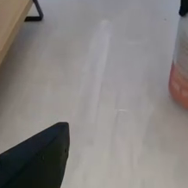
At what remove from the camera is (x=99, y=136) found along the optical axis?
312 mm

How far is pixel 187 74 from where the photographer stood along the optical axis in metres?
0.265

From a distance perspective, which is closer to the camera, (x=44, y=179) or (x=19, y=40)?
(x=44, y=179)

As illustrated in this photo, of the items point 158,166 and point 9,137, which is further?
point 9,137

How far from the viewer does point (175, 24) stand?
1.327 ft

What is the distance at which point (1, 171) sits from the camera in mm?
70

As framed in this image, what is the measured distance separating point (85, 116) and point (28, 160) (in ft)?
0.836

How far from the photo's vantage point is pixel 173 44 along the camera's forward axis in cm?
38.2

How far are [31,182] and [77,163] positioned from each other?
0.224 m

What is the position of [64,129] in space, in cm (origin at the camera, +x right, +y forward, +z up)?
(-1.1, 10.7, -1.3)

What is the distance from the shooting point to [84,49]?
40.1 cm

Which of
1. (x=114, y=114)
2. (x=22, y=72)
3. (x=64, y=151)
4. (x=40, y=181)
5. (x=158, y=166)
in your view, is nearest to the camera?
(x=40, y=181)

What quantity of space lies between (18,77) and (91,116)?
12.4 cm

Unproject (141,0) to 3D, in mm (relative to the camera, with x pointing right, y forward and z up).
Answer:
(78, 454, 155)

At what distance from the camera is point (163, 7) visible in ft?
1.424

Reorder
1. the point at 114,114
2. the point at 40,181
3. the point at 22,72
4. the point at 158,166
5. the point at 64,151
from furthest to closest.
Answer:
the point at 22,72 → the point at 114,114 → the point at 158,166 → the point at 64,151 → the point at 40,181

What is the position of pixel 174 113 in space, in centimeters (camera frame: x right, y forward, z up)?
(9.3, 31.4, -2.2)

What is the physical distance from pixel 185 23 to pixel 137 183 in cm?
15.8

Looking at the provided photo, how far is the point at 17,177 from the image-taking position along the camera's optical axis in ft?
0.231

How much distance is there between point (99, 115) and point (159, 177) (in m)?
0.098

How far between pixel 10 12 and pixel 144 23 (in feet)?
0.638

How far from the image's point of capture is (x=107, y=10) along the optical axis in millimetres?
448

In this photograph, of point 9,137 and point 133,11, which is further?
point 133,11
